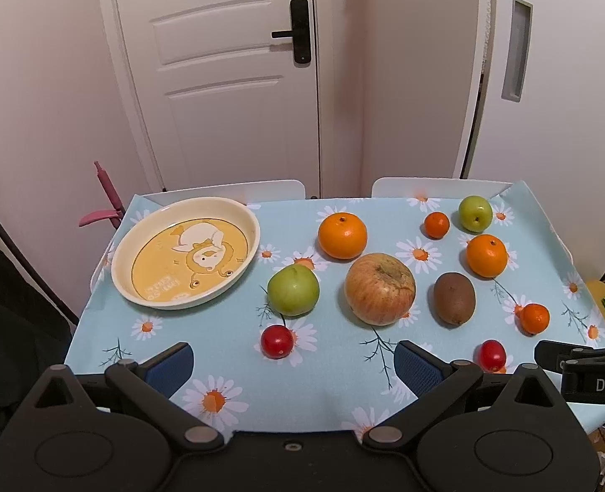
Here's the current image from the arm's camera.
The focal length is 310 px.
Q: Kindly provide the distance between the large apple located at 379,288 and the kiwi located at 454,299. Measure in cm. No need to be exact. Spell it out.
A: Nine centimetres
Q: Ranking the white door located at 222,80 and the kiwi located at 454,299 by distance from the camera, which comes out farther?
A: The white door
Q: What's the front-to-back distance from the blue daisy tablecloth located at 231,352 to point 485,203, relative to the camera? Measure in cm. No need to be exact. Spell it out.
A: Ten centimetres
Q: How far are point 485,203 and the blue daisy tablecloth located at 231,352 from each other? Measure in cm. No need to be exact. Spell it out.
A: Thirty-nine centimetres
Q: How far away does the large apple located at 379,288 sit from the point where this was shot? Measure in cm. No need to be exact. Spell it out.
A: Twenty-eight centimetres
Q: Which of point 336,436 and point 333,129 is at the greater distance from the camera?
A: Point 333,129
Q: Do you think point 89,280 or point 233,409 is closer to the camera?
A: Point 233,409
